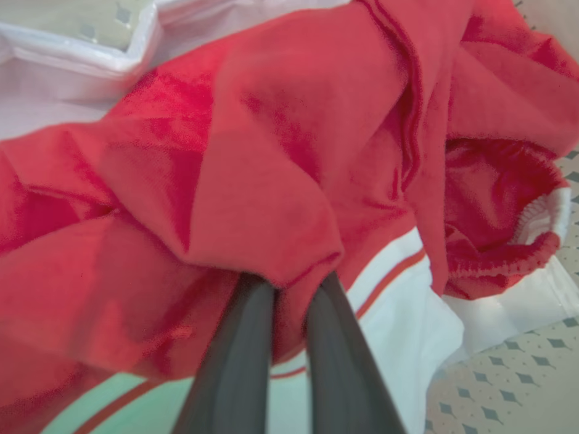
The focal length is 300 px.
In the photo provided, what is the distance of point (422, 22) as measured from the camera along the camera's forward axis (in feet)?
0.292

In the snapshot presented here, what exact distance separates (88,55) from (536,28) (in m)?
0.181

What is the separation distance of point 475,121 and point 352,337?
0.323 feet

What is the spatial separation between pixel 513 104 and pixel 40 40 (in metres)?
0.159

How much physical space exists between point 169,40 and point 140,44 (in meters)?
0.014

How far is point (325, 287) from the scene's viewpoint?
76 mm

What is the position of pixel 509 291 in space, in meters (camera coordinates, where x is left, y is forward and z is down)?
(-0.125, 0.172, 0.042)

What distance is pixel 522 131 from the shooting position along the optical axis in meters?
0.116

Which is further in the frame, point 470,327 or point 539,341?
point 470,327

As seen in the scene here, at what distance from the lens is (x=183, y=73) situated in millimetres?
102

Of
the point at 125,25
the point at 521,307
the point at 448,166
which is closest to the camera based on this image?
the point at 125,25

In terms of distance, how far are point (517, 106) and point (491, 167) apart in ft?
0.106

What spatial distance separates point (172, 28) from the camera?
101 mm

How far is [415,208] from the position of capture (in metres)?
0.116

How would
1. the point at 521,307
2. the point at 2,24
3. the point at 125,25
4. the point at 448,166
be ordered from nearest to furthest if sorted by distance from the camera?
the point at 2,24
the point at 125,25
the point at 448,166
the point at 521,307

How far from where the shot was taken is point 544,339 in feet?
0.514

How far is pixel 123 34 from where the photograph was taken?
9.3 centimetres

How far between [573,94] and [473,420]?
0.151 metres

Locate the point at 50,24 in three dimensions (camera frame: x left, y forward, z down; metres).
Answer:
(0.067, 0.078, -0.054)

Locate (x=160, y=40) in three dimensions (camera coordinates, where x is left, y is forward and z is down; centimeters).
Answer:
(4.5, 10.1, -6.2)

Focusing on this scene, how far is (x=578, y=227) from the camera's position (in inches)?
6.02

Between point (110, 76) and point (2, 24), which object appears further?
point (110, 76)

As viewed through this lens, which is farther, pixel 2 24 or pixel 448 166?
pixel 448 166
